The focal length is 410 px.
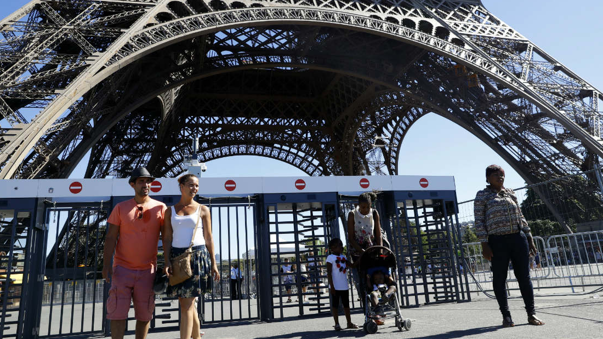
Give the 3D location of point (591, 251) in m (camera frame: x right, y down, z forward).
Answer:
(5.78, 1.64, 8.26)

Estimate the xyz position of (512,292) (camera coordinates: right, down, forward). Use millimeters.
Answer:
(4998, 2906, 9787)

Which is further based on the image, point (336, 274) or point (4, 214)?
point (4, 214)

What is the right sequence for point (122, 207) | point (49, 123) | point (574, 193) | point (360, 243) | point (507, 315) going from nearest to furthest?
point (122, 207) < point (507, 315) < point (360, 243) < point (49, 123) < point (574, 193)

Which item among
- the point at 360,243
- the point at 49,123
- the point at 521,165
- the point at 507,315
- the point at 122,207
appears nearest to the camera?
the point at 122,207

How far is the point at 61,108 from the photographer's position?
36.7 feet

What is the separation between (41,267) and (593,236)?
1013 cm

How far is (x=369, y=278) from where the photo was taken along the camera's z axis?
4.86m

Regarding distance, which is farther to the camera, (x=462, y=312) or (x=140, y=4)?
(x=140, y=4)

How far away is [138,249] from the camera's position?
11.3ft

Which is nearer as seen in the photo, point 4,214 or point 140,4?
point 4,214

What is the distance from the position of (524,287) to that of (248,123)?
96.1ft

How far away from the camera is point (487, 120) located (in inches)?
768

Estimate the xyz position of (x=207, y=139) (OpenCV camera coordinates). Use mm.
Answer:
(-7272, -2285, 32070)

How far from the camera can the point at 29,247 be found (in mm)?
6601

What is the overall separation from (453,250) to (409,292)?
539cm

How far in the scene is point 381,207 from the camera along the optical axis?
8473mm

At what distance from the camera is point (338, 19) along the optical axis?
1723 centimetres

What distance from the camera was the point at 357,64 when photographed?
2179 cm

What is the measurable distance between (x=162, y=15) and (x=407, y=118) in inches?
725

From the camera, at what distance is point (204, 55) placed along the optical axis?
19.9 meters

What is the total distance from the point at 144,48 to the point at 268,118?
19.7m

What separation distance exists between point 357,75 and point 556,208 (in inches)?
453
